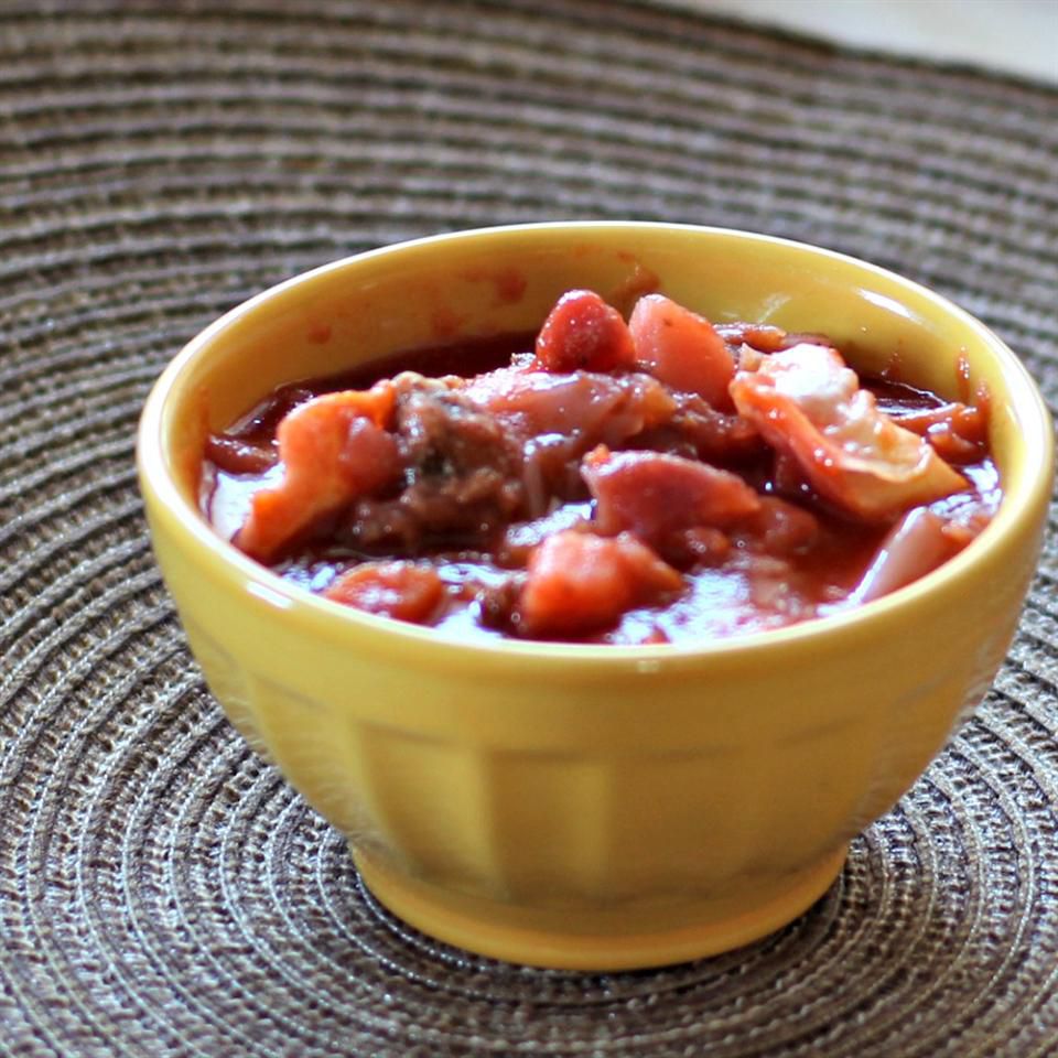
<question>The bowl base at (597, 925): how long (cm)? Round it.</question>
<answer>close to 6 cm</answer>
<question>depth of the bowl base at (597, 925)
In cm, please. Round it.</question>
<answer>Close to 36 cm.</answer>
